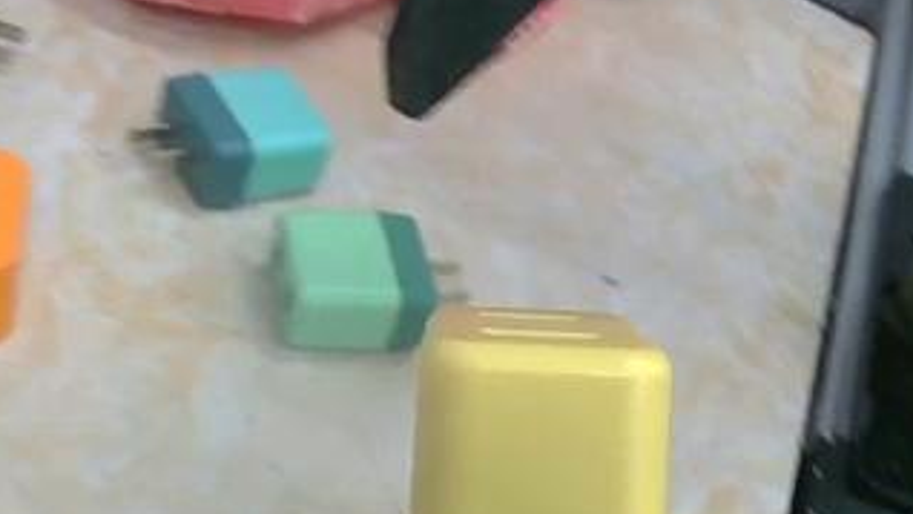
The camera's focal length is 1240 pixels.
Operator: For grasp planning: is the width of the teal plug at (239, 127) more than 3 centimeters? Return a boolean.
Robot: True
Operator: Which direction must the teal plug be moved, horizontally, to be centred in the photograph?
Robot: Right
